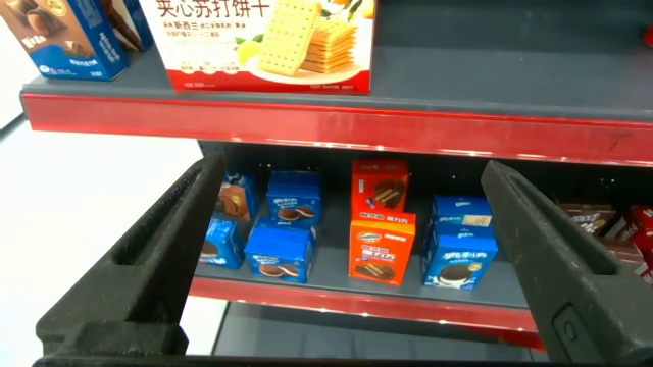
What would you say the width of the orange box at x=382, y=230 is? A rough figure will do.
About 113 mm
